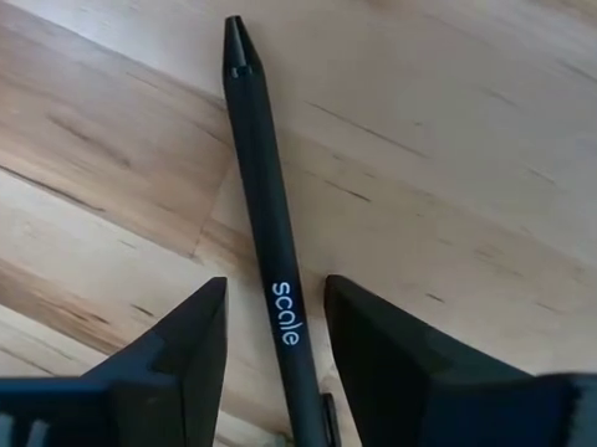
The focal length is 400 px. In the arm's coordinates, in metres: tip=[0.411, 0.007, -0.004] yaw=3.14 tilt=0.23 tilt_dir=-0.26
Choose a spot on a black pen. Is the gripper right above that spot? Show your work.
Black pen: at (269, 242)
Spot straight below the gripper: (284, 291)
Error right in the image: about -0.003 m
Error up in the image: about 0.016 m
Image right, in the arm's axes = (cos(yaw), sin(yaw)) = (cos(3.14), sin(3.14)) = (-1.000, 0.002)
Image up, in the arm's axes = (-sin(yaw), cos(yaw)) = (-0.002, -1.000)
Move = error right * image right + error up * image up = -0.003 * (-1.000, 0.002) + 0.016 * (-0.002, -1.000) = (0.003, -0.016) m
Goal = tip + move = (0.411, 0.007) + (0.003, -0.016) = (0.414, -0.009) m
Distance to move = sqrt(0.003^2 + (-0.016)^2) = 0.016 m
Lined up (within 0.02 m)? 0.016 < 0.02, so yes
